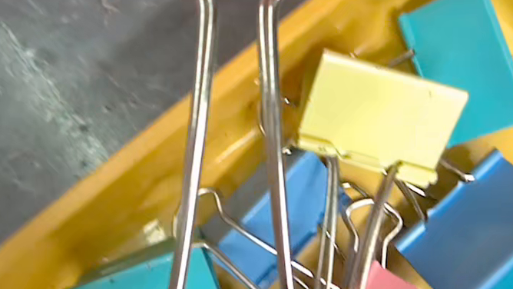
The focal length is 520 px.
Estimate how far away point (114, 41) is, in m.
0.213
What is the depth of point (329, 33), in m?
0.169
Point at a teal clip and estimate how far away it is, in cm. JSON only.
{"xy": [454, 31], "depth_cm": 19.0}
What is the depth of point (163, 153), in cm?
15.4
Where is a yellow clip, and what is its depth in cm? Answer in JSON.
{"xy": [382, 117], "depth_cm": 17.6}
